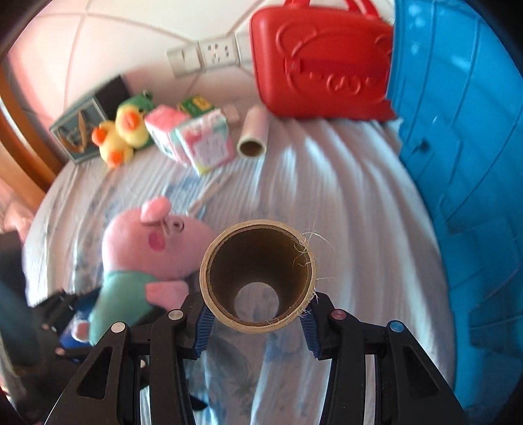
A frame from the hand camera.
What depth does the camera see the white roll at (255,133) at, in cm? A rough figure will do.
Somewhere near 29 cm.
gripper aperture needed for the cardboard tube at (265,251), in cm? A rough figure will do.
My estimate is 5 cm.
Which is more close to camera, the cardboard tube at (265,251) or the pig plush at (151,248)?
The cardboard tube, I think.
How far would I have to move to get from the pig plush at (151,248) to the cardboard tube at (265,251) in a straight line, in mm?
Roughly 116 mm in a straight line.
